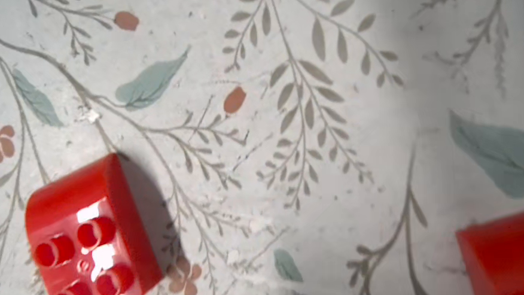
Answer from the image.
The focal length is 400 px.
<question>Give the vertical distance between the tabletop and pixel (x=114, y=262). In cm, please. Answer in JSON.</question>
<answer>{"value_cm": 1.8}</answer>
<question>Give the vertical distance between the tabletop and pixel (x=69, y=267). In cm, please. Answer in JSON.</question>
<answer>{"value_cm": 1.8}</answer>
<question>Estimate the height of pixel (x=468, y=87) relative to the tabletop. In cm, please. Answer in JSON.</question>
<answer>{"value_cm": 0.0}</answer>
